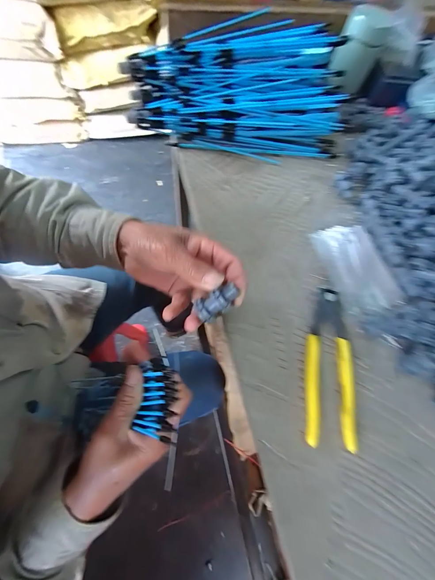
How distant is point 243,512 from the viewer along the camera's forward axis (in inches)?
28.58

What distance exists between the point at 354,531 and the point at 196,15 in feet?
2.08

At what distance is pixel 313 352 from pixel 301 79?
1.311ft

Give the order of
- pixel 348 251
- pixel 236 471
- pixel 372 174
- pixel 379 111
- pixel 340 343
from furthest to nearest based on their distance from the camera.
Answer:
pixel 236 471 → pixel 379 111 → pixel 372 174 → pixel 348 251 → pixel 340 343

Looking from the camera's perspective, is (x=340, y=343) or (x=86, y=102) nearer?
(x=340, y=343)

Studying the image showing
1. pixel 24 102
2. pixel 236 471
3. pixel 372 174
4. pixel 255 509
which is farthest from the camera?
pixel 24 102

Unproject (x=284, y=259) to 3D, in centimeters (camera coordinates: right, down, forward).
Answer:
(8.7, -3.9, 32.5)

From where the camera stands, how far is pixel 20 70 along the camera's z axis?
1017 mm

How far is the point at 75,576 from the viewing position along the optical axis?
229 mm

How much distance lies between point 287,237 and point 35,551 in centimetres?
39.4

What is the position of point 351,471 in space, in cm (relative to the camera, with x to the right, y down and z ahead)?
(12.9, 17.6, 24.3)

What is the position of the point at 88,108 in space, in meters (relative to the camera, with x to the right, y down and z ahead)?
(-0.618, -0.871, 1.207)

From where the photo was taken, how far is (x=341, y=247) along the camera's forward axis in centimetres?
33.7

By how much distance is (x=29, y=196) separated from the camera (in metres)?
0.26

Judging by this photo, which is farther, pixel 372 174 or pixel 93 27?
pixel 93 27

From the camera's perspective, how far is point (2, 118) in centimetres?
113.2

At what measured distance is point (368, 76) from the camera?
430 millimetres

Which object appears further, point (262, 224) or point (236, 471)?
point (236, 471)

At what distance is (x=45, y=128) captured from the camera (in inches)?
47.84

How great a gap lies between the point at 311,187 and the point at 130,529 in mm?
1087

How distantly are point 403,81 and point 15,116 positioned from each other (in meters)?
1.50

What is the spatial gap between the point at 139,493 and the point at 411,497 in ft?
2.82

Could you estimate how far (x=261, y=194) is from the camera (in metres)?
0.36
